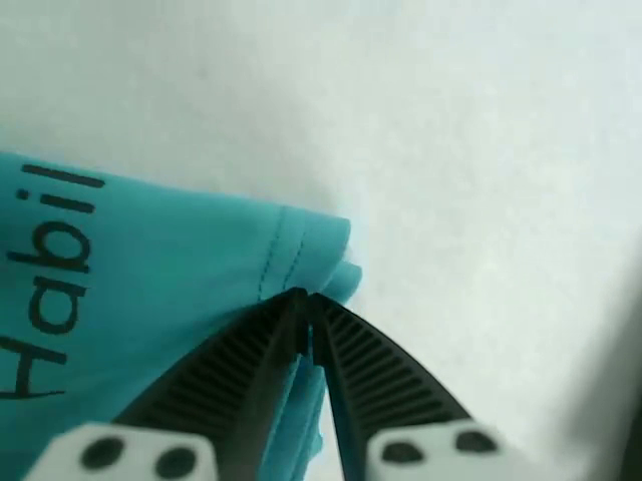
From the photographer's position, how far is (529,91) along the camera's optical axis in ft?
0.38

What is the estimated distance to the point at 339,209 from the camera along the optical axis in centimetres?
12.4

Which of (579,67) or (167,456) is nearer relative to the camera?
(167,456)

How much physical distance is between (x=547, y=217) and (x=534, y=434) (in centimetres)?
6.7

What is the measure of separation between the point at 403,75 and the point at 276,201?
0.05 meters

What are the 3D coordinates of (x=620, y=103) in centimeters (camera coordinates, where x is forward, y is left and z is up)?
(11.7, -7.4, 3.5)

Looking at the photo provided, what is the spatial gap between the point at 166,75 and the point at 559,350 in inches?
5.22

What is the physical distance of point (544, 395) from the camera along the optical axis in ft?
0.44

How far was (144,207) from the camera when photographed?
0.377 ft

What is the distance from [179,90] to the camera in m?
0.12

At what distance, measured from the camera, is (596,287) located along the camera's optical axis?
12.8cm

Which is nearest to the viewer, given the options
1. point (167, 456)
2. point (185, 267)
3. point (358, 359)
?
point (167, 456)

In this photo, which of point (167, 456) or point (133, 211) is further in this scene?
point (133, 211)

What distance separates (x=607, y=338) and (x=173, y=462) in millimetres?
120

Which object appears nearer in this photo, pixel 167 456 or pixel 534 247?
pixel 167 456

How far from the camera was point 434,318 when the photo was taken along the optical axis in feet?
0.43

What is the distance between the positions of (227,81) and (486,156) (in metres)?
0.07

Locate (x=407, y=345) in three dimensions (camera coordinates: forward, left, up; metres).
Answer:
(0.132, -0.022, -0.031)

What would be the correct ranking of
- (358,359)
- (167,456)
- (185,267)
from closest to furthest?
(167,456) < (358,359) < (185,267)

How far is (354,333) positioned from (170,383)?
4.3 centimetres

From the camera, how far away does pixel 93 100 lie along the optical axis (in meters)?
0.12

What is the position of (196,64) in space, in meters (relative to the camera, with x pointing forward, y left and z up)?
(0.116, 0.035, 0.045)

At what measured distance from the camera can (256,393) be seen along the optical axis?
9.2 centimetres
